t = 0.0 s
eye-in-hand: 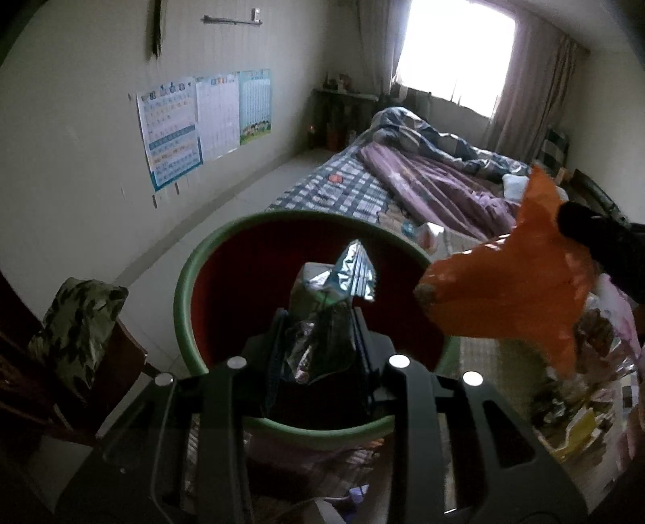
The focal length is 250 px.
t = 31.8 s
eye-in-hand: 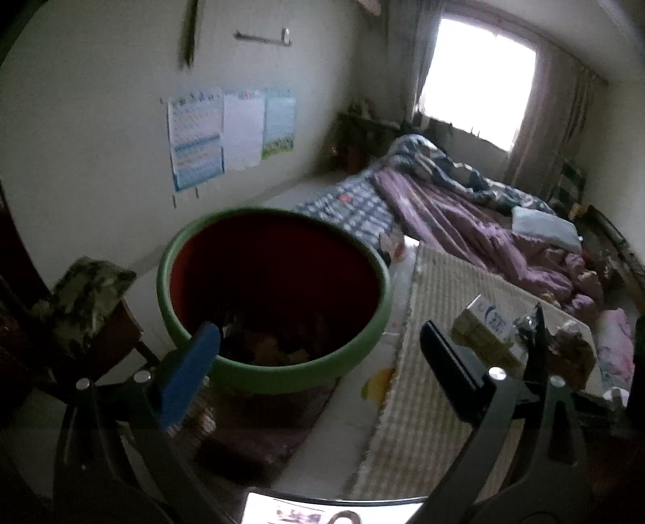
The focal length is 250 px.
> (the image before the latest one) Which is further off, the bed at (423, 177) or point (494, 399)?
the bed at (423, 177)
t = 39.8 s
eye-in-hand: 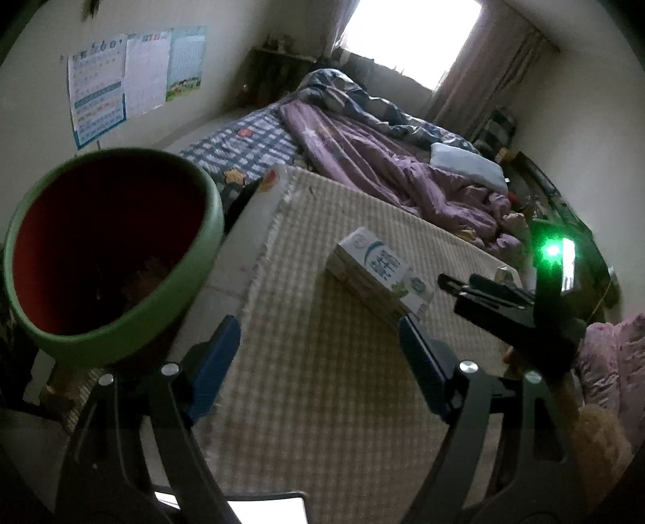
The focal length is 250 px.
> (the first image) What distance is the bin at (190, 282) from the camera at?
179 mm
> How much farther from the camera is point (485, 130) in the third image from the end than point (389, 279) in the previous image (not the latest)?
1824 mm
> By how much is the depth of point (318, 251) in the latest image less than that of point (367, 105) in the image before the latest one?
2298 mm
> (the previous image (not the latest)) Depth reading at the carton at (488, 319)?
251 mm
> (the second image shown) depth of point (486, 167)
2235 mm
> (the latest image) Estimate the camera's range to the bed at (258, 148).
970 mm
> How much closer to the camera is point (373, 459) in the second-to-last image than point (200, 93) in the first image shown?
948 mm
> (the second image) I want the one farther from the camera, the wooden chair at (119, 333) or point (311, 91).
point (311, 91)
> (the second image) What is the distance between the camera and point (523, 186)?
2015 mm
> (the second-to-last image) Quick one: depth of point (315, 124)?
2198 mm
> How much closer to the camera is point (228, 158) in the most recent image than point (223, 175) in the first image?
776 mm
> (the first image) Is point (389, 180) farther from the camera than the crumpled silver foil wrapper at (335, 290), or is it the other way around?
point (389, 180)
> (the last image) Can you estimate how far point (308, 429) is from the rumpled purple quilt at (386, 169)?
1115 mm
